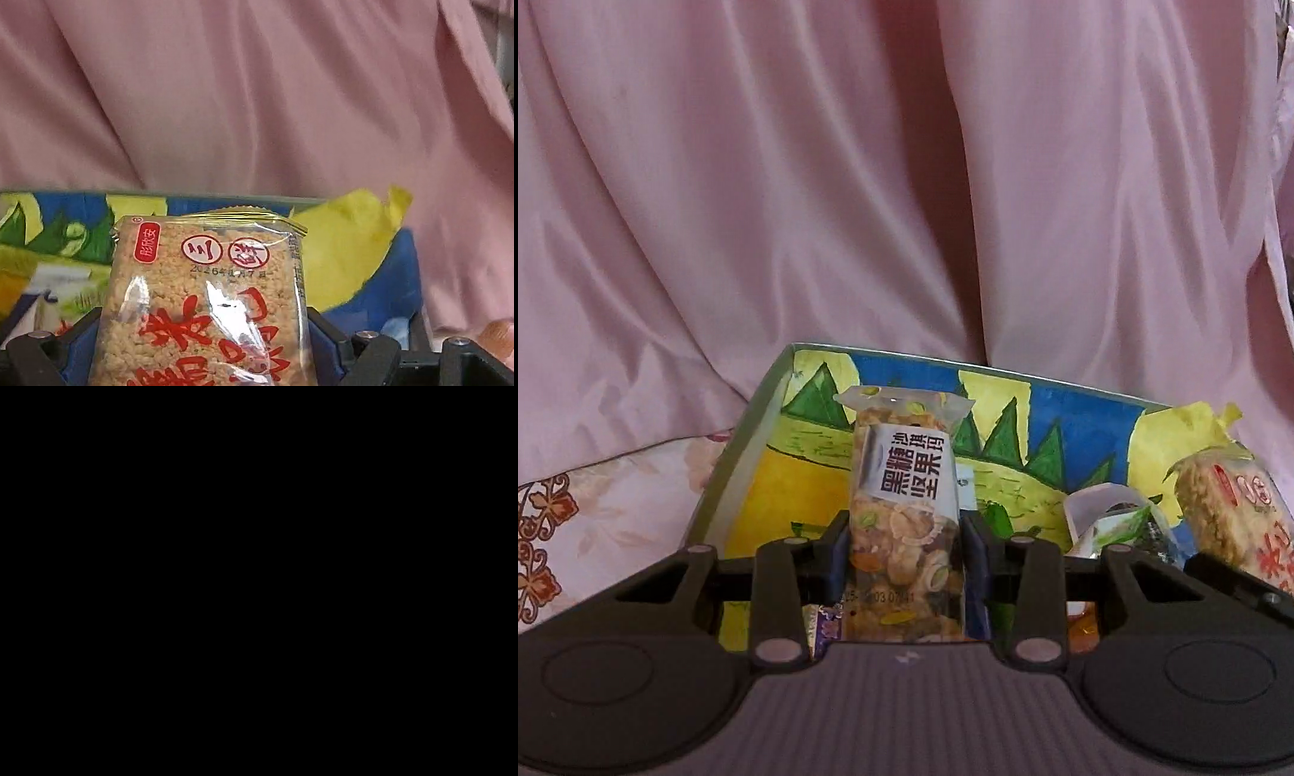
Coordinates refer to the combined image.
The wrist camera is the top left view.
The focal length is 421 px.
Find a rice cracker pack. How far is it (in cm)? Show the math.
Pixel: (208, 328)
Edge pixels: (100, 318), (306, 324)
Span in the image = sqrt((306 - 100)**2 + (324 - 318)**2) = 206 px
Real span ~ 6.3 cm
Distance = focal length * real span / span in the image = 421 * 6.3 / 206 = 12.9 cm
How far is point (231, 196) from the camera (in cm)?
35.7
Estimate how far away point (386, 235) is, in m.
0.268
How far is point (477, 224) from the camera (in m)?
0.262
